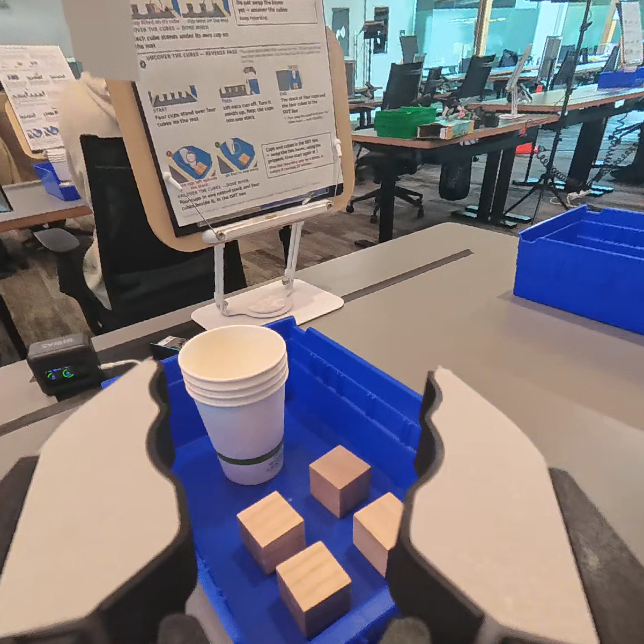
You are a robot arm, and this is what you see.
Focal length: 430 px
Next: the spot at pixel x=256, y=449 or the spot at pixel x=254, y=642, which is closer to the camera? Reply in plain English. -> The nearer one is the spot at pixel x=254, y=642.
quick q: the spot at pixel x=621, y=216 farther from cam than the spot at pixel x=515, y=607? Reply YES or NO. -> YES
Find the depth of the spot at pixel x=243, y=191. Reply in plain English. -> Depth: 60.9 cm.
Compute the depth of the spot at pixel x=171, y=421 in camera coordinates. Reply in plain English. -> Depth: 43.2 cm.
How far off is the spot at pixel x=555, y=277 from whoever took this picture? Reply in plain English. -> Roughly 68.9 cm from the viewpoint.
